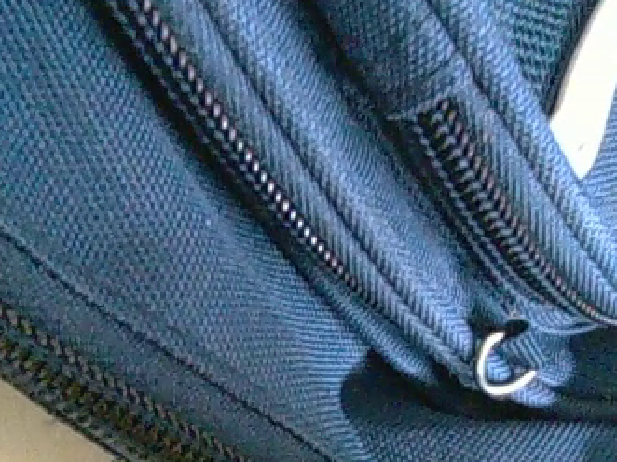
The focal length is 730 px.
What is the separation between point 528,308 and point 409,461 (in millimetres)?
29

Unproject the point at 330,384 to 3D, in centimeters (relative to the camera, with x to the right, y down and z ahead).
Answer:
(0.3, 2.0, 9.3)

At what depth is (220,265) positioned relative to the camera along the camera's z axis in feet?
0.271

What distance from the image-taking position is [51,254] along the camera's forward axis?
0.072m

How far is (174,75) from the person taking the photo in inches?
2.97

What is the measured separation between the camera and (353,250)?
8.8cm

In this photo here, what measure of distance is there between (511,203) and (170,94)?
0.143 feet

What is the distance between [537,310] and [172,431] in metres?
0.058

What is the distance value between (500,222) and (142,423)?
0.050 metres

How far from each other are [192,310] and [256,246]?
12 millimetres

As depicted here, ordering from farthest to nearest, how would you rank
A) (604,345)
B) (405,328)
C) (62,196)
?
(604,345), (405,328), (62,196)

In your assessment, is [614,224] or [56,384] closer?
[56,384]

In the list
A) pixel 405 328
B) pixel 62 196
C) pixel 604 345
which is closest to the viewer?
pixel 62 196

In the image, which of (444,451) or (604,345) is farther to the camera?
(604,345)

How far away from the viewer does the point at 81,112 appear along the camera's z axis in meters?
0.074

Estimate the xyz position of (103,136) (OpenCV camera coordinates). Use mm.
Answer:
(-21, -10, 75)

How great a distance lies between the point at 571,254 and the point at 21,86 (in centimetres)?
7.0

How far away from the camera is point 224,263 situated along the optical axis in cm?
8.3

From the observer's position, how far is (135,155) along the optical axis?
0.077m

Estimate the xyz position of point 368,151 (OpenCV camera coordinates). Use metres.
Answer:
(0.007, -0.009, 0.087)

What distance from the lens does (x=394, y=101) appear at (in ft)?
0.278

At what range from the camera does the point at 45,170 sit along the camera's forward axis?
7.2 cm
